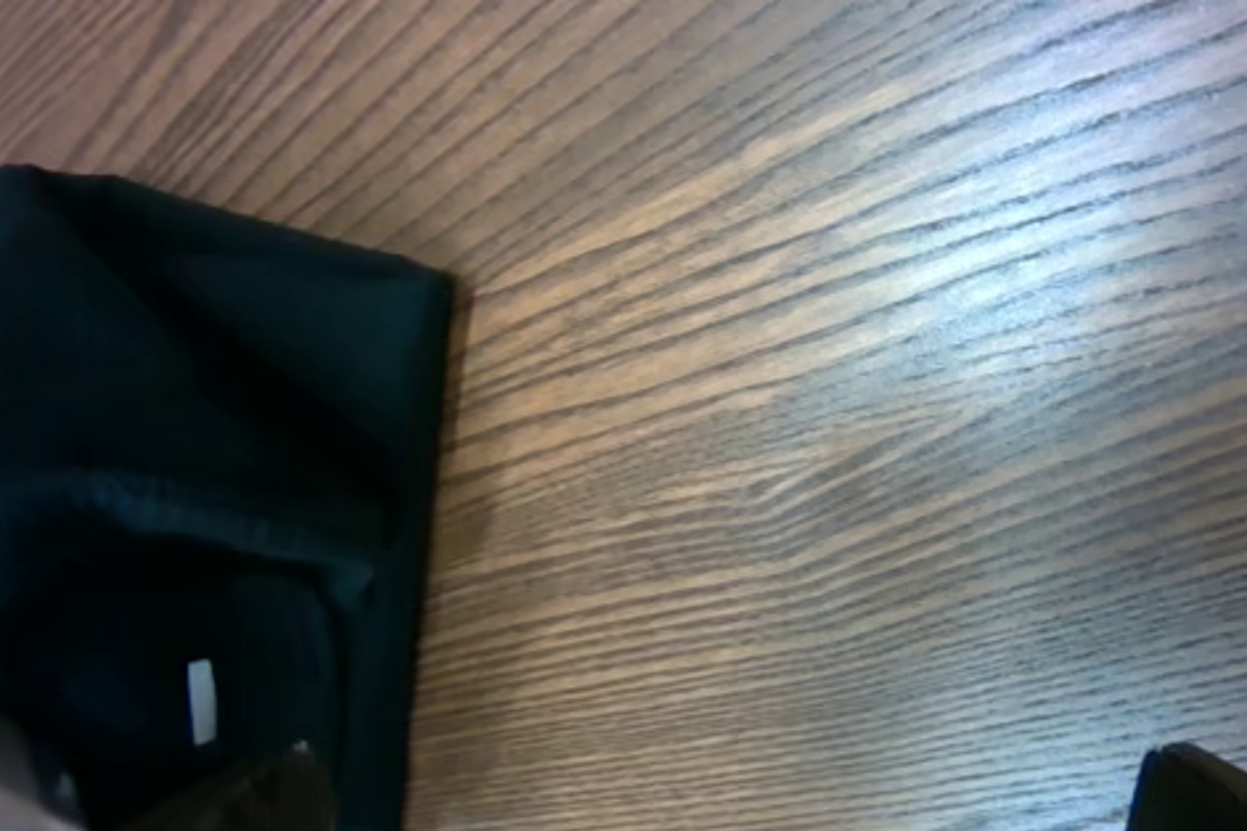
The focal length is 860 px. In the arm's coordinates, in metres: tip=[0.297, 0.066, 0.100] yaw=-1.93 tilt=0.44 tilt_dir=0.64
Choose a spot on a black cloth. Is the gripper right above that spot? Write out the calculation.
Black cloth: pixel (170, 358)
Where the gripper would land: (911, 539)
Offset right in the image: about -0.176 m
Offset up in the image: about 0.040 m
Image right, in the arm's axes = (cos(yaw), sin(yaw)) = (cos(-1.93), sin(-1.93)) = (-0.352, -0.936)
Image up, in the arm's axes = (-sin(yaw), cos(yaw)) = (0.936, -0.352)
Move = offset right * image right + offset up * image up = -0.176 * (-0.352, -0.936) + 0.040 * (0.936, -0.352) = (0.099, 0.151) m
New position = tip + move = (0.297, 0.066) + (0.099, 0.151) = (0.396, 0.217) m
Distance to move = sqrt(0.099^2 + 0.151^2) = 0.181 m
Lined up (within 0.02 m)? 0.181 >= 0.02, so no
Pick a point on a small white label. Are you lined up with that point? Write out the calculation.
Small white label: pixel (205, 684)
Where the gripper would land: (911, 539)
Offset right in the image: about -0.189 m
Offset up in the image: about -0.053 m
Image right, in the arm's axes = (cos(yaw), sin(yaw)) = (cos(-1.93), sin(-1.93)) = (-0.352, -0.936)
Image up, in the arm's axes = (-sin(yaw), cos(yaw)) = (0.936, -0.352)
Move = offset right * image right + offset up * image up = -0.189 * (-0.352, -0.936) + (-0.053) * (0.936, -0.352) = (0.017, 0.196) m
New position = tip + move = (0.297, 0.066) + (0.017, 0.196) = (0.314, 0.262) m
Distance to move = sqrt(0.017^2 + 0.196^2) = 0.197 m
Lined up (within 0.02 m)? 0.197 >= 0.02, so no
